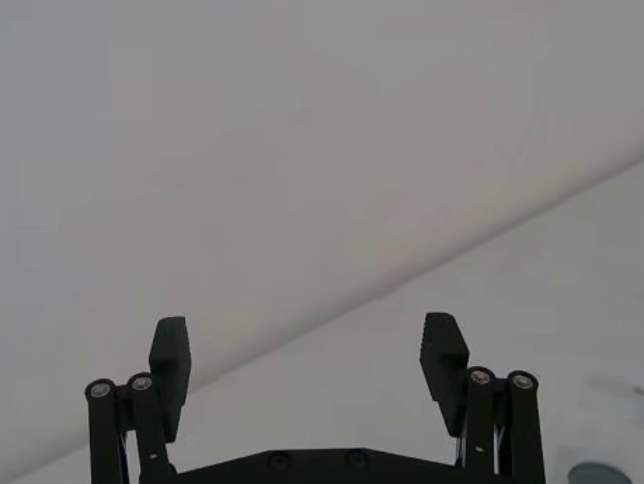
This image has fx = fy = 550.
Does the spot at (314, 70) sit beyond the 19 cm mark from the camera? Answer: yes
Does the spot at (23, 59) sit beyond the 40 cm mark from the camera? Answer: no
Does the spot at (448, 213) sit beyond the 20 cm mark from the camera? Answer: yes
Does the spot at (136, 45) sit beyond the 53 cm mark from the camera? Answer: no
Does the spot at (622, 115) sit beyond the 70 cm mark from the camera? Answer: no
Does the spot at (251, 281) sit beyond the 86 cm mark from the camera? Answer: no
